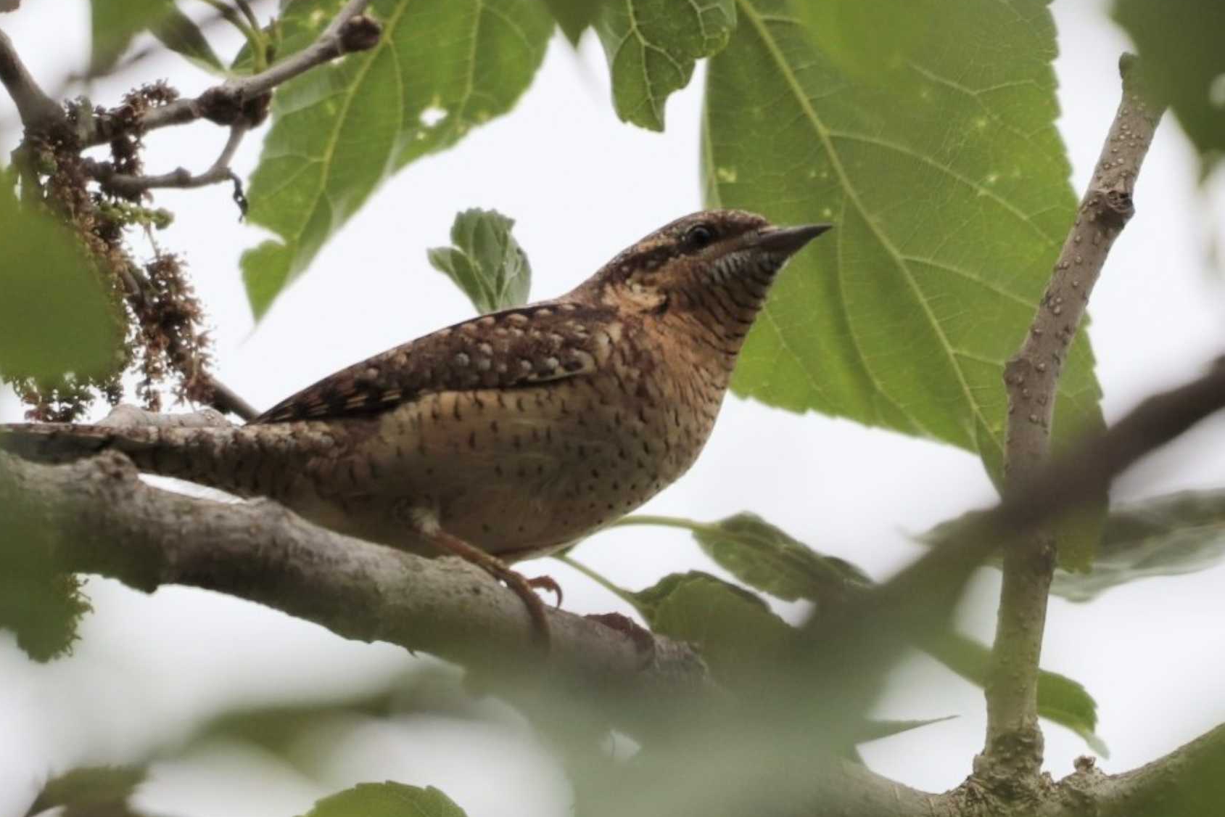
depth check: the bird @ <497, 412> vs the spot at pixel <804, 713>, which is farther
bird @ <497, 412>
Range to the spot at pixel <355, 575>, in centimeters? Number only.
33.3
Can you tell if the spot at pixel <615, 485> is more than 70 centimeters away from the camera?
No
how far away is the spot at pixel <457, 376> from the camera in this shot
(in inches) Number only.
18.8
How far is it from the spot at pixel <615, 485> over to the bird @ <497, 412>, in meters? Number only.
0.027
